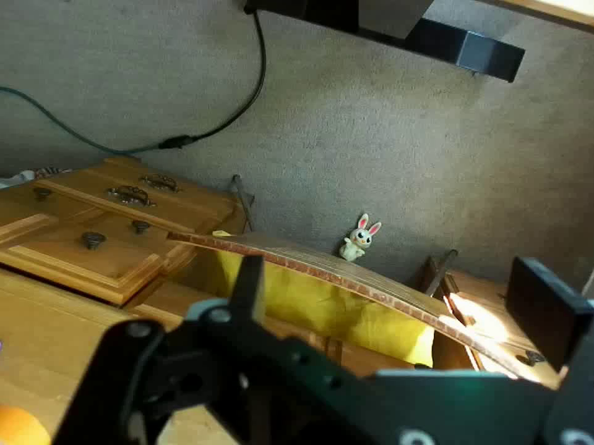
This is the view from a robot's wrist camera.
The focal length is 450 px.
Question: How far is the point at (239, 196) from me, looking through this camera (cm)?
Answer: 123.7 centimeters.

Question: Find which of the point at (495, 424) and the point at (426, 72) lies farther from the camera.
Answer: The point at (426, 72).

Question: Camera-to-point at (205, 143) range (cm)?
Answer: 121.8 centimeters.

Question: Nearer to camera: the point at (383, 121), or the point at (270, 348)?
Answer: The point at (270, 348).

